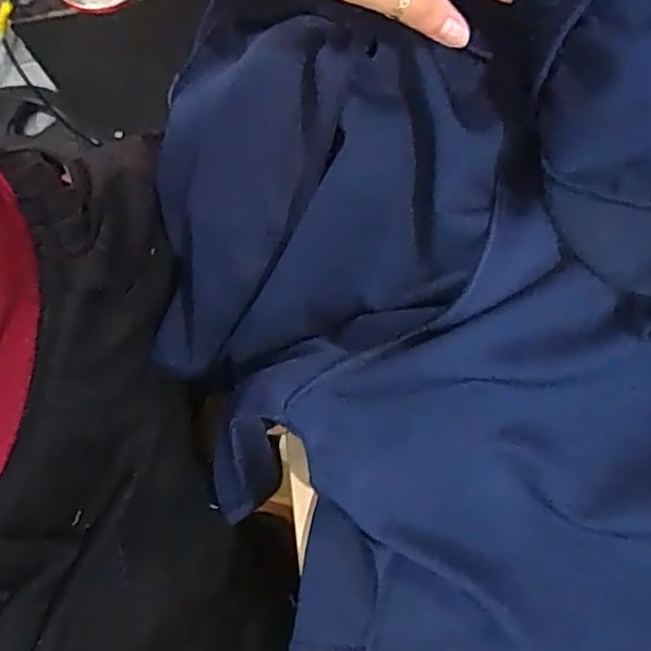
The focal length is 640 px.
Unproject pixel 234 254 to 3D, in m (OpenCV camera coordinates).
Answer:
(-0.055, -0.044, 0.390)

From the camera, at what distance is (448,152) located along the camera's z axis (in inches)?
12.57

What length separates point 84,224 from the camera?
401 mm

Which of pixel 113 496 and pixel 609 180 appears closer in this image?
pixel 609 180

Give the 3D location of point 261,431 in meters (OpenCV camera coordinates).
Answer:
(-0.039, 0.065, 0.402)

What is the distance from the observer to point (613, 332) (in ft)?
1.041

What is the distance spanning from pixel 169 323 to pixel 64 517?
141mm

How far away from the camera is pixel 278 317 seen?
1.267 feet

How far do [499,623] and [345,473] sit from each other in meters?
0.121

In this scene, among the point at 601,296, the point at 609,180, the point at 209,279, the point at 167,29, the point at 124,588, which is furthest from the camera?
the point at 167,29

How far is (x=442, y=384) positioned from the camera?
34.4cm

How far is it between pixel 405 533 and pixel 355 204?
0.621 feet

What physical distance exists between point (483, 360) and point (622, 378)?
74mm

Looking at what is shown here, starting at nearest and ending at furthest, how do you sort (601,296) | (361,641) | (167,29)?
(601,296), (361,641), (167,29)

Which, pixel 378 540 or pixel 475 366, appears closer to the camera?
pixel 475 366

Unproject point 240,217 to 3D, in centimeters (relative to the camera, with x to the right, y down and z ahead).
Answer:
(-5.1, -6.7, 39.3)

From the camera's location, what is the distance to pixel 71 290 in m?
0.392

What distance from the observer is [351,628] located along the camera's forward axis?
14.23 inches

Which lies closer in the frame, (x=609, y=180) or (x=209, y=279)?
(x=609, y=180)

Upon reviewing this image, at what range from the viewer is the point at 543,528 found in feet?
1.164

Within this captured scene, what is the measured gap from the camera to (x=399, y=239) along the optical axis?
362 mm

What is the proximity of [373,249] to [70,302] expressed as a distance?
0.608 feet

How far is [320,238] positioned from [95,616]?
288 mm
